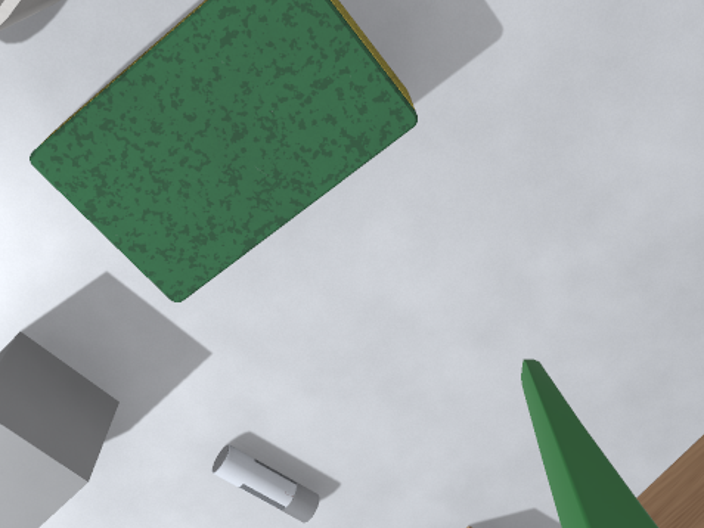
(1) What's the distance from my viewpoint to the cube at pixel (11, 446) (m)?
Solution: 0.302 m
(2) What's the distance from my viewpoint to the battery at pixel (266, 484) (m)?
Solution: 0.364 m
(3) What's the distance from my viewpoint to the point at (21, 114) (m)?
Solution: 0.300 m
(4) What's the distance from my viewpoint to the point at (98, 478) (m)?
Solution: 0.376 m
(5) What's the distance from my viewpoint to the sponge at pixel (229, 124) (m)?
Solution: 0.269 m
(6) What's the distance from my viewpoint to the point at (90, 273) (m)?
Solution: 0.330 m
